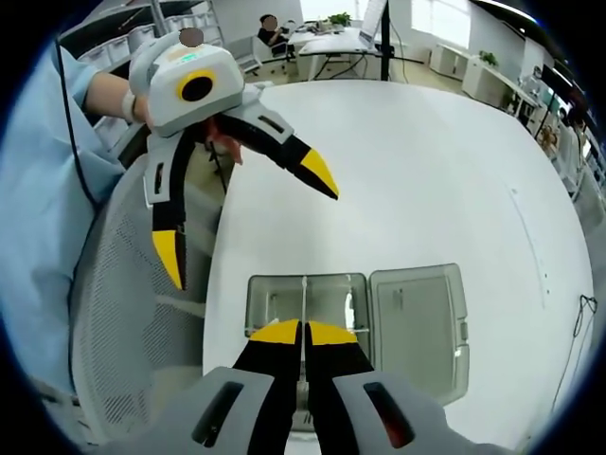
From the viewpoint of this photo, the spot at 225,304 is 22.7 cm away.
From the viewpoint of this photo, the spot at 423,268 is 18.5 cm away.
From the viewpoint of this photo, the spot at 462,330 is 14.6 cm away.
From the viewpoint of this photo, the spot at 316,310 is 21.1 cm away.
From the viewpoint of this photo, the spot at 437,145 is 31.6 cm away.
